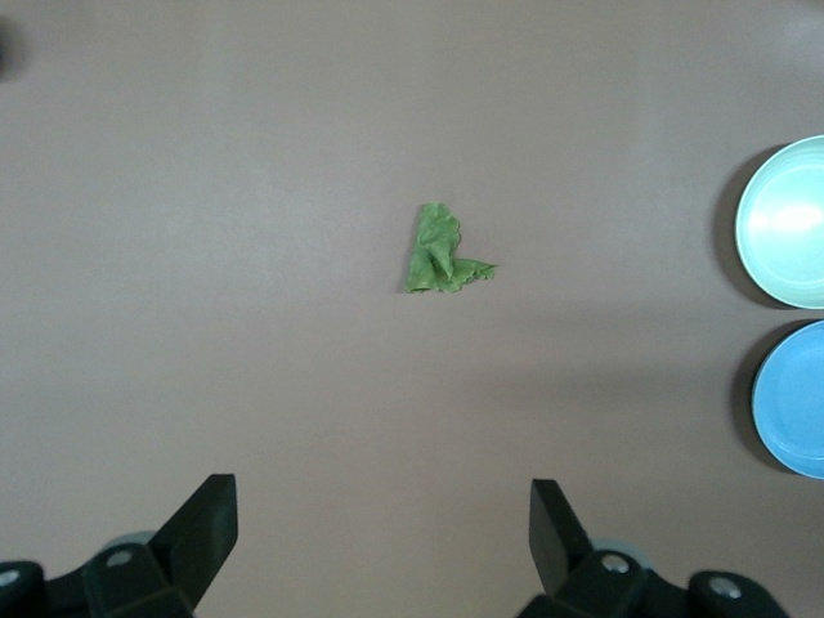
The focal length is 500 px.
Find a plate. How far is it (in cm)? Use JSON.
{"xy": [788, 393], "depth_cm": 60.2}
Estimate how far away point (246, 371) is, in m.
0.628
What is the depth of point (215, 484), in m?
0.144
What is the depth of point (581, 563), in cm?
11.0
